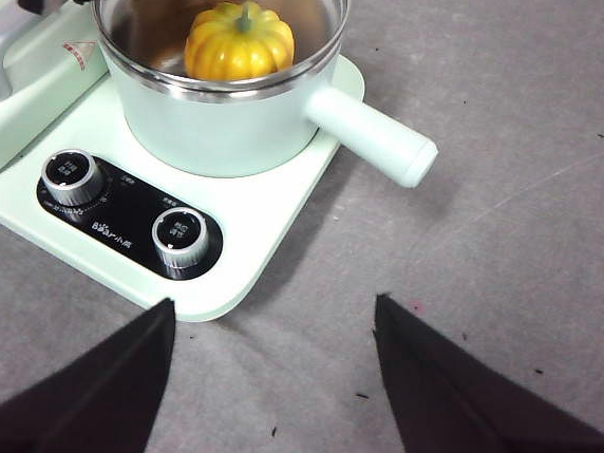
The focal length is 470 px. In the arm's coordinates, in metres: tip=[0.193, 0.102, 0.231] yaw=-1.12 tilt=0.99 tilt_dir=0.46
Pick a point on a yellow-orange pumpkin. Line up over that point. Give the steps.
Yellow-orange pumpkin: pixel (241, 44)
Where the gripper would land: (273, 446)
Offset right in the image ≈ -0.025 m
Offset up in the image ≈ 0.232 m
Image right, in the arm's axes = (cos(yaw), sin(yaw)) = (cos(-1.12), sin(-1.12)) = (0.436, -0.900)
Image up, in the arm's axes = (-sin(yaw), cos(yaw)) = (0.900, 0.436)
Move = offset right × image right + offset up × image up = -0.025 × (0.436, -0.900) + 0.232 × (0.900, 0.436) = (0.198, 0.124) m
New position = tip + move = (0.193, 0.102) + (0.198, 0.124) = (0.391, 0.226) m
Distance to move = √(0.198² + 0.124²) = 0.234 m
Lined up already (within 0.02 m)? 0.234 ≥ 0.02, so no
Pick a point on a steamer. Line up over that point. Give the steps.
Steamer: pixel (225, 126)
Where the gripper would land: (273, 446)
Offset right in the image ≈ -0.031 m
Offset up in the image ≈ 0.153 m
Image right, in the arm's axes = (cos(yaw), sin(yaw)) = (cos(-1.12), sin(-1.12)) = (0.436, -0.900)
Image up, in the arm's axes = (-sin(yaw), cos(yaw)) = (0.900, 0.436)
Move = offset right × image right + offset up × image up = -0.031 × (0.436, -0.900) + 0.153 × (0.900, 0.436) = (0.124, 0.095) m
New position = tip + move = (0.193, 0.102) + (0.124, 0.095) = (0.317, 0.197) m
Distance to move = √(0.124² + 0.095²) = 0.156 m
Lined up already (within 0.02 m)? 0.156 ≥ 0.02, so no
